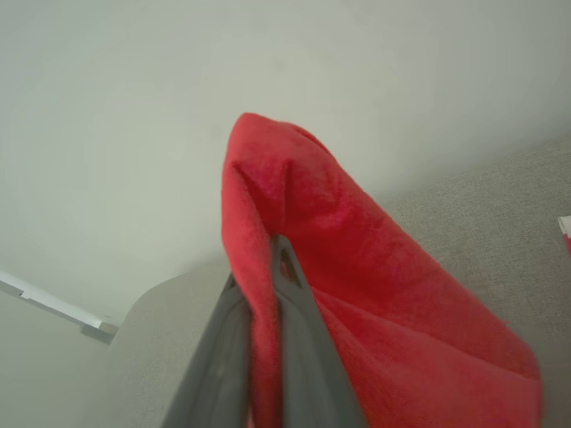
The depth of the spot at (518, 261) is 21 cm.
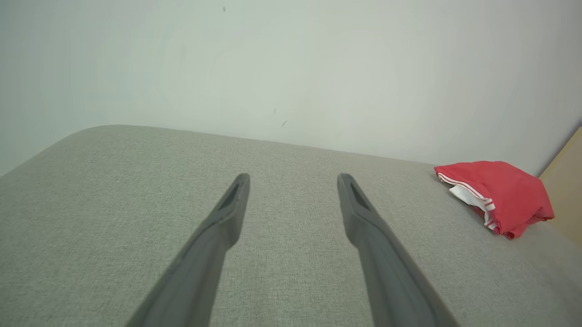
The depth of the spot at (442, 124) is 73 cm.
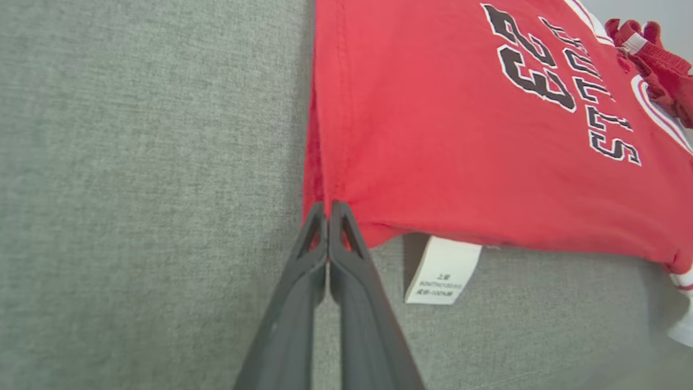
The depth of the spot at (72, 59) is 9 cm.
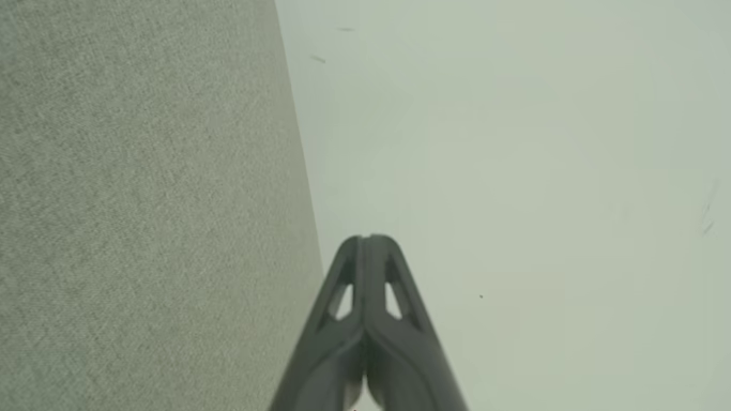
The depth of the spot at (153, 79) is 23 cm.
